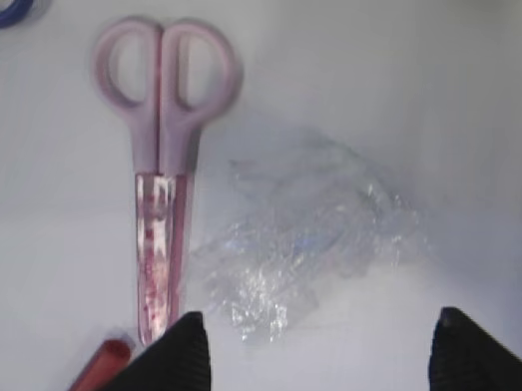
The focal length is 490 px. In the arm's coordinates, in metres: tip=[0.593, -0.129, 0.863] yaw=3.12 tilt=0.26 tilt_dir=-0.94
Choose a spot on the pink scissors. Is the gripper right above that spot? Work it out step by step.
Pink scissors: pixel (161, 199)
Going straight down, the gripper lands at: (340, 249)
Offset right in the image: about -0.067 m
Offset up in the image: about 0.018 m
Image right, in the arm's axes = (cos(yaw), sin(yaw)) = (cos(3.12), sin(3.12)) = (-1.000, 0.022)
Image up, in the arm's axes = (-sin(yaw), cos(yaw)) = (-0.022, -1.000)
Move = offset right * image right + offset up * image up = -0.067 * (-1.000, 0.022) + 0.018 * (-0.022, -1.000) = (0.067, -0.019) m
New position = tip + move = (0.593, -0.129) + (0.067, -0.019) = (0.660, -0.148) m
Length of the move = sqrt(0.067^2 + (-0.019)^2) = 0.070 m
Lined up (within 0.02 m)? 0.070 >= 0.02, so no
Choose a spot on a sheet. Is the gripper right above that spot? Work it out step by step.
Sheet: pixel (310, 250)
Going straight down, the gripper lands at: (340, 249)
Offset right in the image: about -0.011 m
Offset up in the image: about -0.001 m
Image right, in the arm's axes = (cos(yaw), sin(yaw)) = (cos(3.12), sin(3.12)) = (-1.000, 0.022)
Image up, in the arm's axes = (-sin(yaw), cos(yaw)) = (-0.022, -1.000)
Move = offset right * image right + offset up * image up = -0.011 * (-1.000, 0.022) + (-0.001) * (-0.022, -1.000) = (0.011, 0.001) m
New position = tip + move = (0.593, -0.129) + (0.011, 0.001) = (0.604, -0.128) m
Length of the move = sqrt(0.011^2 + 0.001^2) = 0.011 m
Lined up (within 0.02 m)? 0.011 < 0.02, so yes
